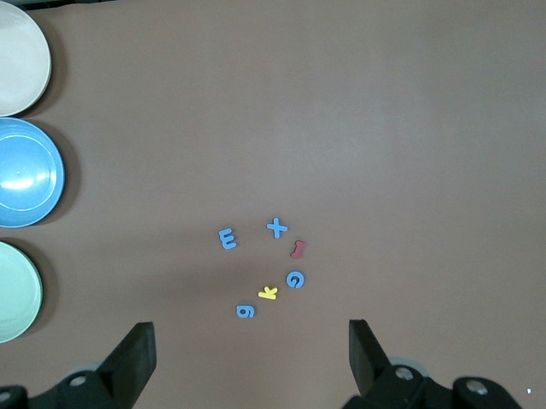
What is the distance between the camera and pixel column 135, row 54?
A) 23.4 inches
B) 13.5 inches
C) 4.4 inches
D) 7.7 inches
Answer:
A
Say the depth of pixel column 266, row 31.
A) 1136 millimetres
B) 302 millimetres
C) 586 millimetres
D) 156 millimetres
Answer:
C
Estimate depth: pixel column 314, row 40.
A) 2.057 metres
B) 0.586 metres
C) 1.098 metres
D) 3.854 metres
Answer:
B
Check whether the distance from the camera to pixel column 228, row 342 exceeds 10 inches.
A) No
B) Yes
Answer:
B
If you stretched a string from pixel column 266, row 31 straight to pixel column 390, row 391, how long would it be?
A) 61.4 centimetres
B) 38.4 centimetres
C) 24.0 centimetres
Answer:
A
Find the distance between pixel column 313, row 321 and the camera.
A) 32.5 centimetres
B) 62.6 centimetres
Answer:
B
